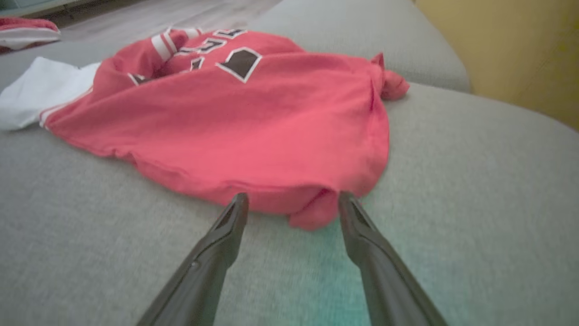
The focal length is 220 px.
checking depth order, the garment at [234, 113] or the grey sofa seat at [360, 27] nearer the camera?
the garment
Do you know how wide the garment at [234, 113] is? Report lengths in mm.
240 mm
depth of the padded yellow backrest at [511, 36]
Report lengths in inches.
15.5 in
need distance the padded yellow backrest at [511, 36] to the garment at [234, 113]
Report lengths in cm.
55.6 cm
